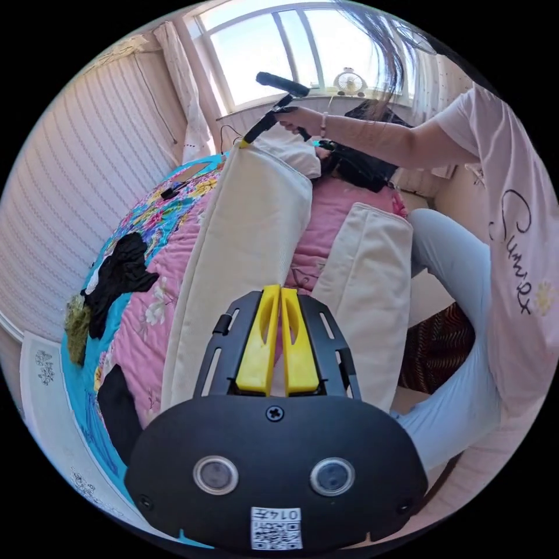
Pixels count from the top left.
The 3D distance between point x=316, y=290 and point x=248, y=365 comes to 29.5 cm.
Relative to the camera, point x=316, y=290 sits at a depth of 34.8 cm.
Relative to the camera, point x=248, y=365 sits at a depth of 6.8 cm.
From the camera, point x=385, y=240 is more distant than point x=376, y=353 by 8.8 cm.
